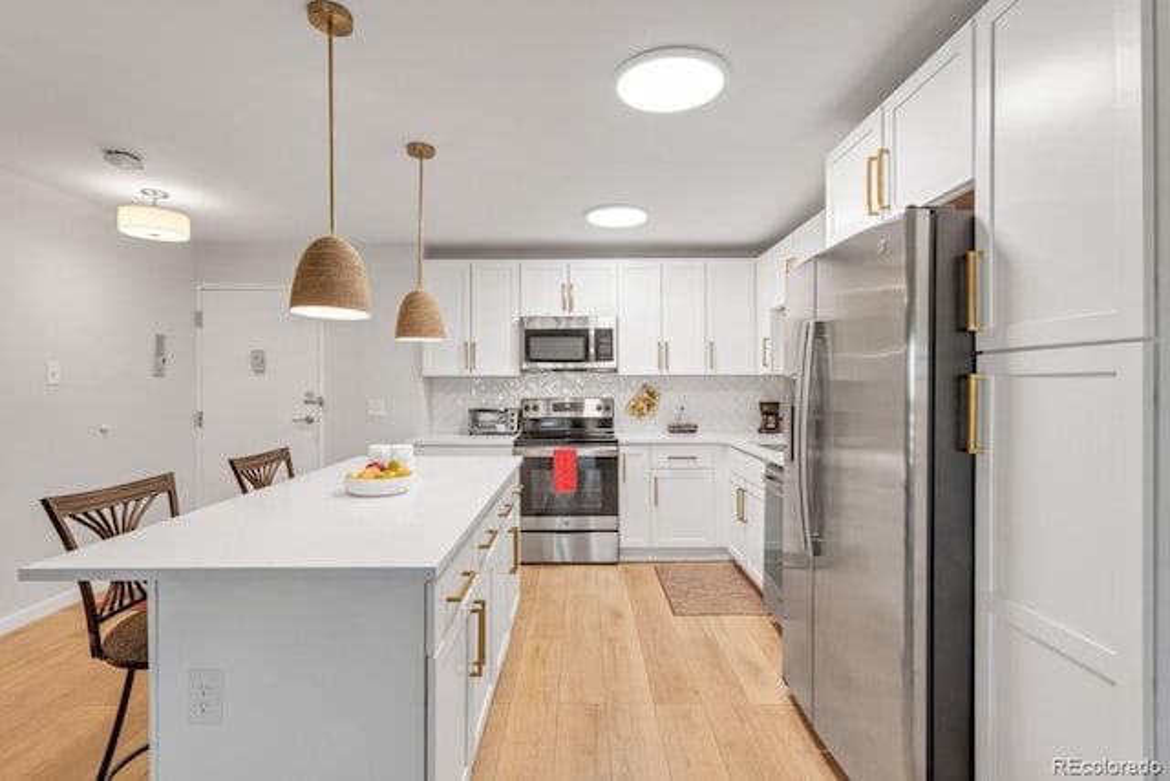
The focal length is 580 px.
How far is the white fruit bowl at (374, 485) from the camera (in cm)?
207.6
